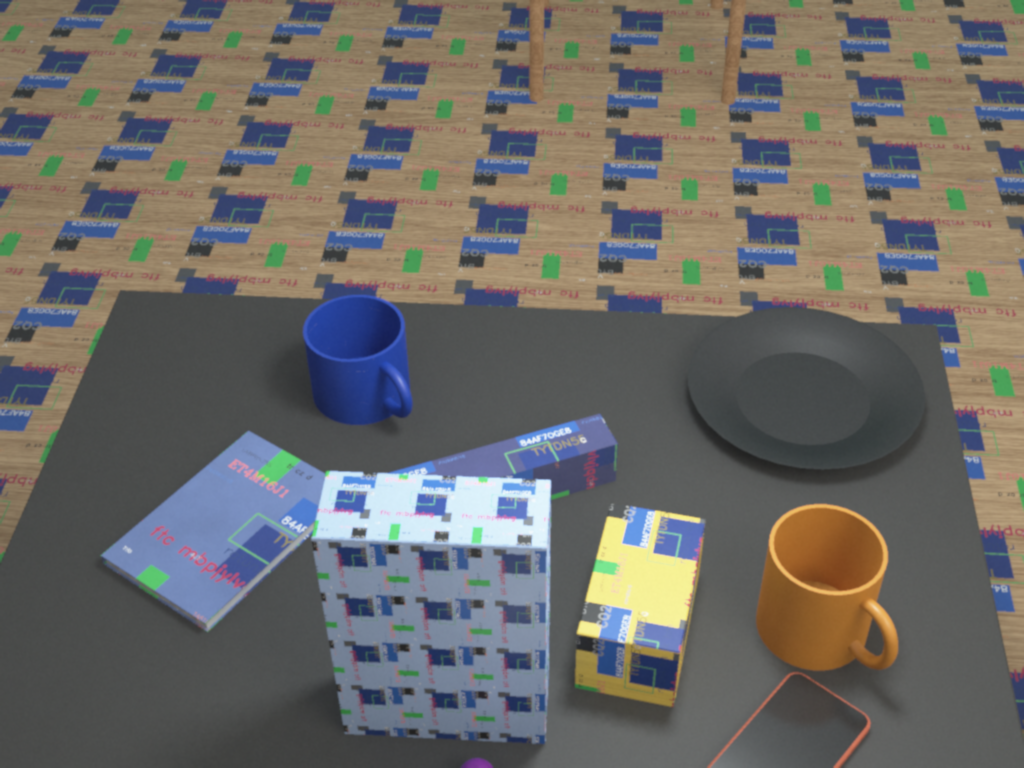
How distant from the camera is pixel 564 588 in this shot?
1112 millimetres

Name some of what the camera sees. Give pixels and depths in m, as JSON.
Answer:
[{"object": "book", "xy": [222, 531], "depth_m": 1.145}, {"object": "mug", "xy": [826, 564], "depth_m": 1.092}]

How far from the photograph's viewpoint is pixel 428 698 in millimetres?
979

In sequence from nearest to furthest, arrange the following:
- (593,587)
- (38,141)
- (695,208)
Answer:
(593,587)
(695,208)
(38,141)

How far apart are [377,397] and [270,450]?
10.4 cm

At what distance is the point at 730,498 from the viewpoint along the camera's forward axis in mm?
1179

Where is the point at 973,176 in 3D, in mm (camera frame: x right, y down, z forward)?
(852, -383, 2582)

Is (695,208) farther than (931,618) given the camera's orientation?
Yes

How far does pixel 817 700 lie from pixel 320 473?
1.472 ft

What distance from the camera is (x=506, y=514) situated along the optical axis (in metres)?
0.877

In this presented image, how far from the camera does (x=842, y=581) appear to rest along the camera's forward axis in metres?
1.094

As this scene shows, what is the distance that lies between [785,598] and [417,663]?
0.897 feet

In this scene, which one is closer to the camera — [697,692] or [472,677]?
[472,677]

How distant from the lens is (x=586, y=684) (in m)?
1.038

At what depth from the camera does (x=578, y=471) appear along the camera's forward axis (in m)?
1.168

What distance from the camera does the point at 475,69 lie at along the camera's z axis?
9.430 feet

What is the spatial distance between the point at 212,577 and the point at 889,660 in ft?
1.712

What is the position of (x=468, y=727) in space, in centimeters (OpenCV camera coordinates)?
(-3.1, 24.6, 100.1)
